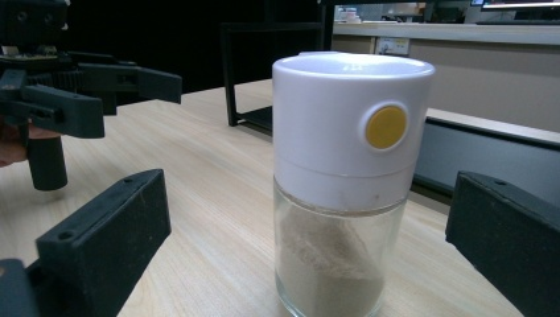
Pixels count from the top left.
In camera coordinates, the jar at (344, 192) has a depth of 10.7 centimeters.
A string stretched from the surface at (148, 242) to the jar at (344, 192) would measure 6.8 centimeters.
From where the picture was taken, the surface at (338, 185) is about 10.7 centimeters away.
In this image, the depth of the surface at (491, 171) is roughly 29.5 centimeters.
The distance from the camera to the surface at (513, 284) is 7.3 centimeters.
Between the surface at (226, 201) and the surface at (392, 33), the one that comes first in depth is the surface at (226, 201).
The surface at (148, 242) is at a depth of 8.2 centimeters.
